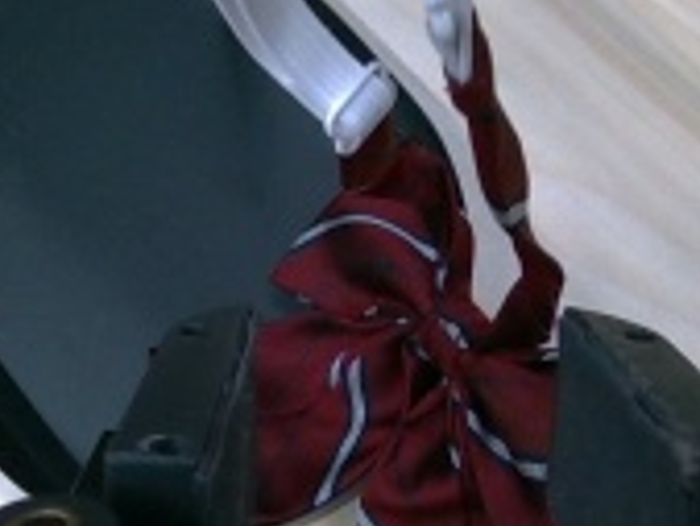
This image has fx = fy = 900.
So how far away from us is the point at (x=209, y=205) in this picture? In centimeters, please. 28.4 centimeters.
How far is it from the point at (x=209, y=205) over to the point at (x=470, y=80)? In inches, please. 6.8 inches.
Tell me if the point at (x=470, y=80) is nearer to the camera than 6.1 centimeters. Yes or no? No.
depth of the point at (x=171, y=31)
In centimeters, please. 30.4 centimeters.
